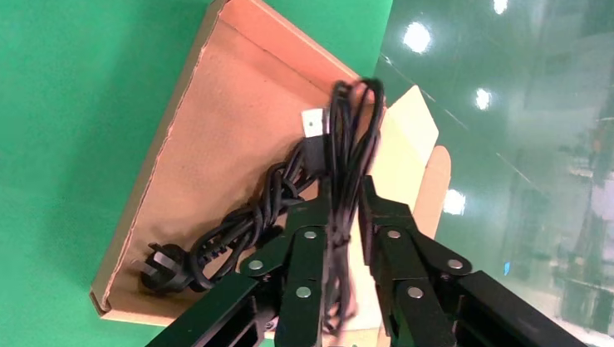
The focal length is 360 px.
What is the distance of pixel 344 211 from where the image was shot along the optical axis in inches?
5.99

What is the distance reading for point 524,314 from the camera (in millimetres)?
79

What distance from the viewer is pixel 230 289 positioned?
0.093 metres

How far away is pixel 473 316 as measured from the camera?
0.285 feet

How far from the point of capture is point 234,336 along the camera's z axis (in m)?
0.088

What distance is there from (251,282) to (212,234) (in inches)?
6.83

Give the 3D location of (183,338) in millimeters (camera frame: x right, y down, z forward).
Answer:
(-26, 35, 77)

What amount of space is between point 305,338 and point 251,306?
25 millimetres

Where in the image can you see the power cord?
(244,224)

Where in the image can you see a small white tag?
(312,121)

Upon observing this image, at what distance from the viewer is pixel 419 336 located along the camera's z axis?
0.072 metres

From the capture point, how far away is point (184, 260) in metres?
0.249

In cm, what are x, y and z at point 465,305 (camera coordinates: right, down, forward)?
(4.0, 3.4, 8.9)

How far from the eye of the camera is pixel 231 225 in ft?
0.874
